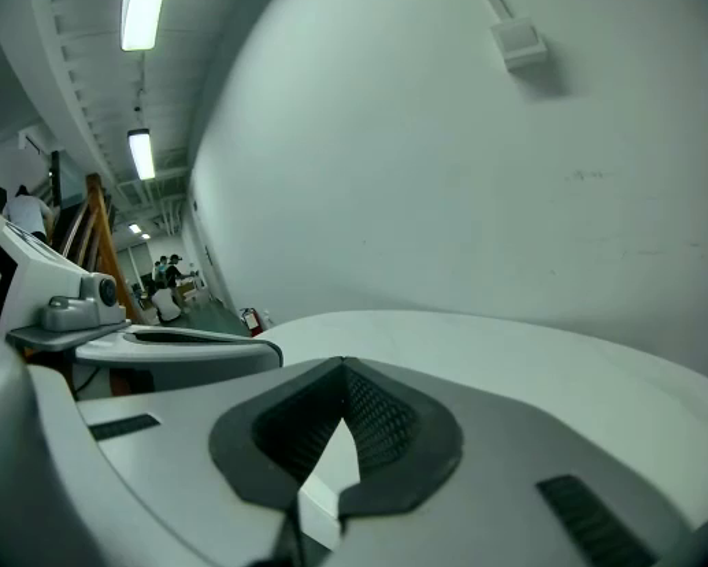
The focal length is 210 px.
the surface at x=437, y=248 vs the surface at x=184, y=367 closest:
The surface at x=184, y=367.
the surface at x=356, y=421 distance from viewpoint:
99mm.
the surface at x=248, y=106 depth (from camera):
766mm.
